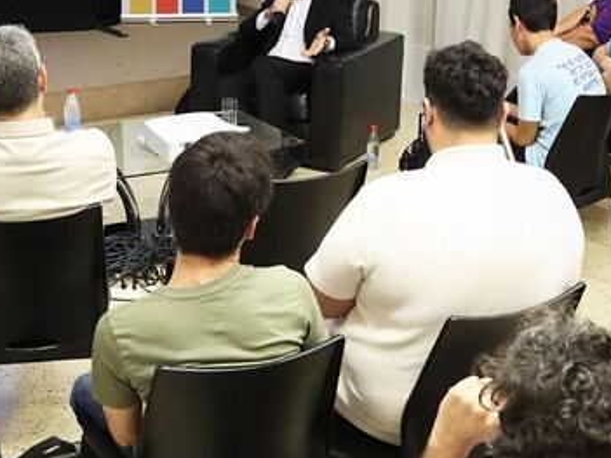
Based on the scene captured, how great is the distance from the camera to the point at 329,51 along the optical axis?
223 inches

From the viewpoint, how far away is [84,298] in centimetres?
310

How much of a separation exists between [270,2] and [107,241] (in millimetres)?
2000

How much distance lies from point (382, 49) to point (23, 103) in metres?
2.93

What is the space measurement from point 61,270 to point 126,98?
12.0 ft

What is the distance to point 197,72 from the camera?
599cm

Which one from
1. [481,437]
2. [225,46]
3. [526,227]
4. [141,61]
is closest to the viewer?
[481,437]

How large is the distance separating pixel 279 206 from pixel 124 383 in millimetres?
986

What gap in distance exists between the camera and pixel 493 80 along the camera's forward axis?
2.77 m

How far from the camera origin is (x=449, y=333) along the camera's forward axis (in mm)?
2403

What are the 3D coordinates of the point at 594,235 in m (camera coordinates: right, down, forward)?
(1.16, 0.03, 5.06)

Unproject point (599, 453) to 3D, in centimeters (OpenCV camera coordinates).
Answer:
(35, 26, 149)

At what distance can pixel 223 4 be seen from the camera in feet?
25.9

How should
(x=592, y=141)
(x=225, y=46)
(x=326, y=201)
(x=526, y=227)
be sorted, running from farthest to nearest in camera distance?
1. (x=225, y=46)
2. (x=592, y=141)
3. (x=326, y=201)
4. (x=526, y=227)

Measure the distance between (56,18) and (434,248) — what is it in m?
5.93

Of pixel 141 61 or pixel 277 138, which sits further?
pixel 141 61

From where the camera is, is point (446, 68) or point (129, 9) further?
point (129, 9)

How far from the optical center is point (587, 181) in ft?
14.4

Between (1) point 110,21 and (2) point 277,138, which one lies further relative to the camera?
(1) point 110,21

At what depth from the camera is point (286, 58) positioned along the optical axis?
5.82 meters

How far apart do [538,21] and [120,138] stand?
159cm

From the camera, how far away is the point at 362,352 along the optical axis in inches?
103

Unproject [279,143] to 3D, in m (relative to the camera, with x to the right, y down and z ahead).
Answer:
(-0.10, -0.31, 4.60)
